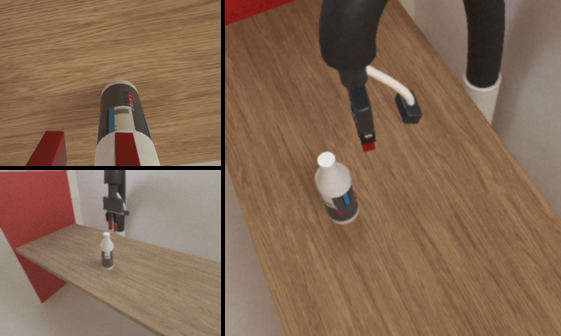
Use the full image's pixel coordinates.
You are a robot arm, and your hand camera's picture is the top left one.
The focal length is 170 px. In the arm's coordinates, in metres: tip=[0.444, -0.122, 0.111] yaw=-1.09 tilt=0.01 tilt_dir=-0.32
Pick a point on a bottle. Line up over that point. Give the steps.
Bottle: pixel (123, 119)
Where the gripper would land: (103, 53)
Error right in the image ≈ 0.026 m
Error up in the image ≈ -0.044 m
Image right, in the arm's axes = (cos(yaw), sin(yaw)) = (cos(-1.09), sin(-1.09)) = (0.462, -0.887)
Image up, in the arm's axes = (-sin(yaw), cos(yaw)) = (0.887, 0.462)
Move = error right × image right + error up × image up = 0.026 × (0.462, -0.887) + (-0.044) × (0.887, 0.462) = (-0.027, -0.043) m
Goal = tip + move = (0.444, -0.122) + (-0.027, -0.043) = (0.417, -0.165) m
Length of the move = √((-0.027)² + (-0.043)²) = 0.051 m
Already lined up (within 0.02 m)? 0.051 ≥ 0.02, so no
